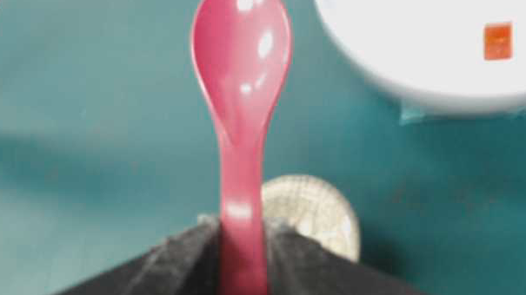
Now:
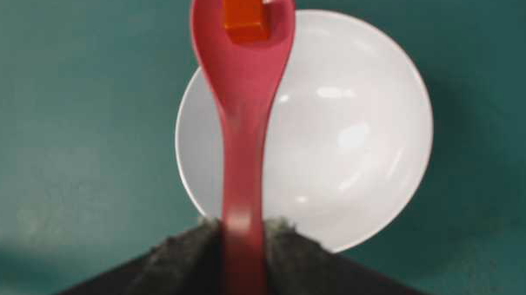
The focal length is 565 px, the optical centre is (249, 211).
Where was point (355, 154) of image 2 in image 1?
[515, 52]
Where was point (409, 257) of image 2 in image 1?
out of view
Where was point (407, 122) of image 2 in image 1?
out of view
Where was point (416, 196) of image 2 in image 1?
out of view
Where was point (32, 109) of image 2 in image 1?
[130, 17]
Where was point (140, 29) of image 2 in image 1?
out of view
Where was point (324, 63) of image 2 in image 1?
out of view
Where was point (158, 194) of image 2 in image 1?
hidden
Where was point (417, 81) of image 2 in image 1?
out of view
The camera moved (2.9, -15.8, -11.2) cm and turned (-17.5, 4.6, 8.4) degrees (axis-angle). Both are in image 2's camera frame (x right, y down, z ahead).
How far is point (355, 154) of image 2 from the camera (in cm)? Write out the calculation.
Match in image 1: (515, 52)
Lens distortion: small
Without the rotation = (515, 52) rotated by (17.5, -4.6, -8.4) degrees = (456, -190)
Shift in y = -190 - 154 = -344 px
Pixels from centre = -190 - 211 = -401 px
Depth = (focal length × move down - pixels from centre × move ahead) / shift = (565 × (-15.8) - (-401) × (-11.2)) / (-344) = (-8927 - 4491.2) / (-344) = -13418.2 / (-344) = 39.0 cm
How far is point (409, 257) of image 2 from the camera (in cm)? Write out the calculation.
Match in image 1: out of view, so can't triangulate
Estimated depth ≈ 37.9 cm
